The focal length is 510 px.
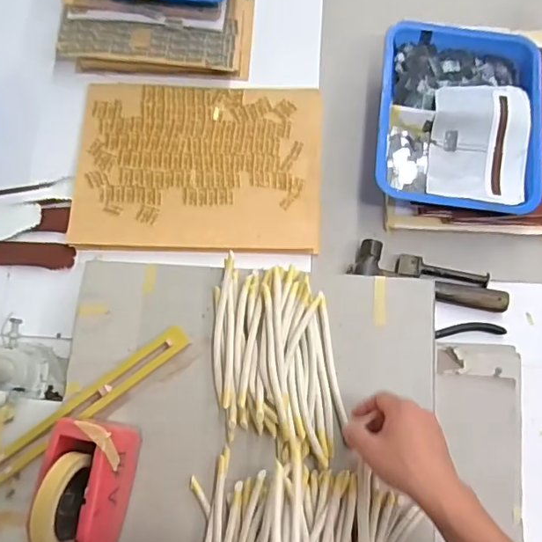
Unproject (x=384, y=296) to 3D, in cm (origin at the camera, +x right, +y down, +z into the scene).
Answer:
(14.2, 3.5, 64.7)

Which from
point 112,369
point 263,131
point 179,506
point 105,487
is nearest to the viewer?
point 105,487

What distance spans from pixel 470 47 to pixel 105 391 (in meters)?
0.683

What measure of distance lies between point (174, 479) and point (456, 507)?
0.317 metres

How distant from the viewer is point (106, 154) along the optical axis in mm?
783

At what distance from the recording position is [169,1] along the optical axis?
805mm

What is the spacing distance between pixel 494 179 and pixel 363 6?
350 mm

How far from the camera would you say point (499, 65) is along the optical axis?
77.5 centimetres

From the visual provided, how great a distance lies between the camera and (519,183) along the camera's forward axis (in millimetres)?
704

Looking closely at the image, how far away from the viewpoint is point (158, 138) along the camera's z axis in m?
0.794

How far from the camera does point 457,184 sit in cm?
71.0

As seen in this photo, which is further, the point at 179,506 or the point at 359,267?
the point at 359,267

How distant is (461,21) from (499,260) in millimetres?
371

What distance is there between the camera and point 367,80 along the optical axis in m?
0.816

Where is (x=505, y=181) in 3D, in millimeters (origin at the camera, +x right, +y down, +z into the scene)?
(313, -114, 709)

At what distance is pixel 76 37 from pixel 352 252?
1.688 ft

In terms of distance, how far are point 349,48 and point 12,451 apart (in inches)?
28.70

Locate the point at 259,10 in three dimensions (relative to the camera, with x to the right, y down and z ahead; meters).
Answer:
(-0.017, -0.388, 0.870)

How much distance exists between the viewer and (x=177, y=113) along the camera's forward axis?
80.6 centimetres

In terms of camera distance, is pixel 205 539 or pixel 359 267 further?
pixel 359 267

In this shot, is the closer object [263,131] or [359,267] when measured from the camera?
[359,267]

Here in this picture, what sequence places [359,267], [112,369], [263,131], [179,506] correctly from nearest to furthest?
[179,506]
[112,369]
[359,267]
[263,131]

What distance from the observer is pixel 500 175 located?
71.3cm
